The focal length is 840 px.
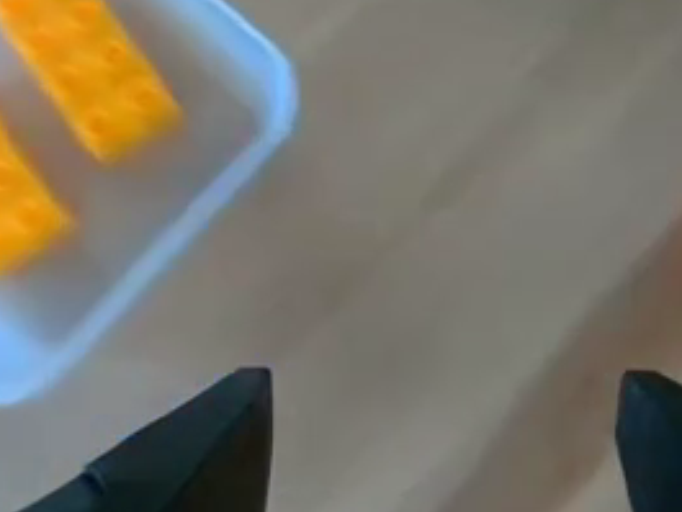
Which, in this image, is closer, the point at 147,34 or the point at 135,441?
the point at 135,441

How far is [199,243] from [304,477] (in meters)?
0.09

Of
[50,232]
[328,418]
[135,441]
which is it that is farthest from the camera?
[328,418]

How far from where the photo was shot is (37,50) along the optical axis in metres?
0.27

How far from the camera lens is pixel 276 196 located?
29.7cm

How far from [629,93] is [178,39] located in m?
0.16

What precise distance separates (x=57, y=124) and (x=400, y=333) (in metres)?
0.14

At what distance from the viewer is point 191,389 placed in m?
0.29

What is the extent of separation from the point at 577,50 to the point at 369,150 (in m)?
0.09

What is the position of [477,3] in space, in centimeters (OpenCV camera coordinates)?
(5.0, -9.2, 30.4)

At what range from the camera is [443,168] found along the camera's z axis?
30.0 centimetres

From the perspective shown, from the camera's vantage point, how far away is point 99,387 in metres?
0.29

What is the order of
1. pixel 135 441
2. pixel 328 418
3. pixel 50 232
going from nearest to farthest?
pixel 135 441, pixel 50 232, pixel 328 418

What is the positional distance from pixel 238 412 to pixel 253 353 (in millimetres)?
205

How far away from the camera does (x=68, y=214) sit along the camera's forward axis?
0.29 metres

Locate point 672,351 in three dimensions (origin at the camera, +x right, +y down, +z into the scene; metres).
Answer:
(0.122, 0.035, 0.298)

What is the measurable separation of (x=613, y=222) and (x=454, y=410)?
9.0 centimetres

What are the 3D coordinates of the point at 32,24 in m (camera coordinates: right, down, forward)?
(-0.100, -0.075, 0.275)

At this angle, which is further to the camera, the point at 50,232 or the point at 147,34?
the point at 147,34

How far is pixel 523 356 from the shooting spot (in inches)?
11.67

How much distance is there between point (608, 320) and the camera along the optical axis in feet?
0.98

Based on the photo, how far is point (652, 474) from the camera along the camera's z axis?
94 mm

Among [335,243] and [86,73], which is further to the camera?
[335,243]
